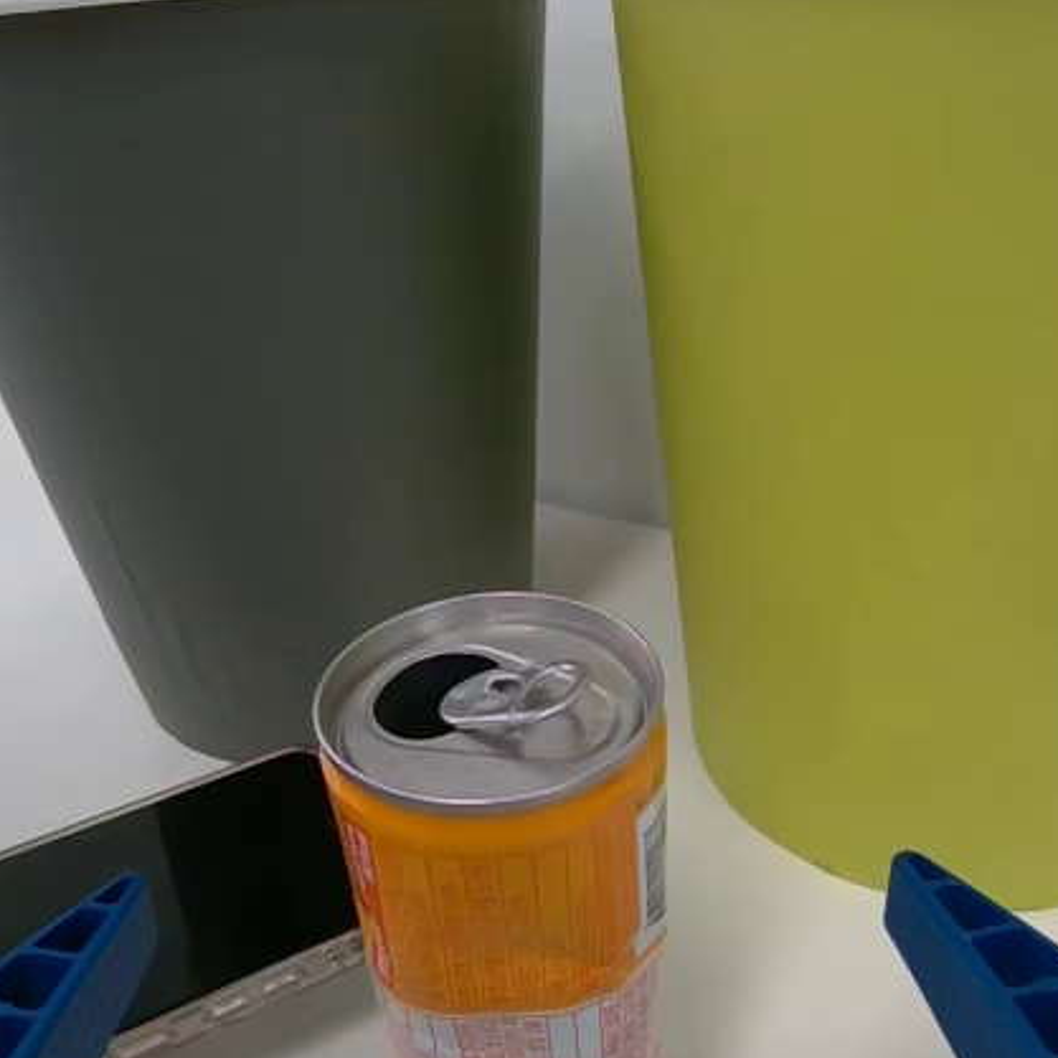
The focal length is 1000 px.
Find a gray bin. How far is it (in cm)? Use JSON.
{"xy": [270, 333], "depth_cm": 25.1}
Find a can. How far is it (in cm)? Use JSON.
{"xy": [501, 813], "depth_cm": 13.0}
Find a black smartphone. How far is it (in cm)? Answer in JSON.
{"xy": [244, 891], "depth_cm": 24.2}
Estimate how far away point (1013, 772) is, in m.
0.237
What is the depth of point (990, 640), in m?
0.217
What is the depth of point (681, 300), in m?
0.228
